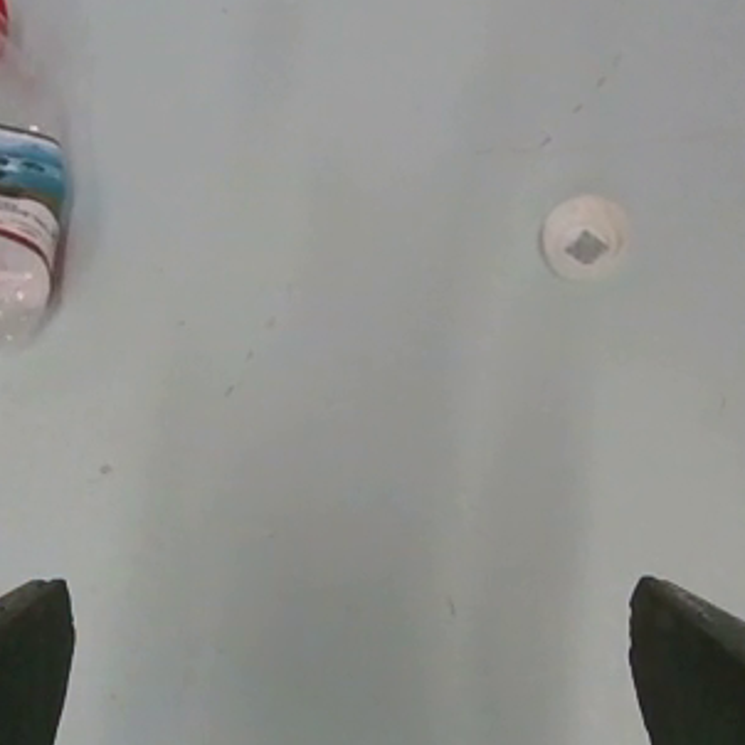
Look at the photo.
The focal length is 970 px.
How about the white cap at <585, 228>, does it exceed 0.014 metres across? yes
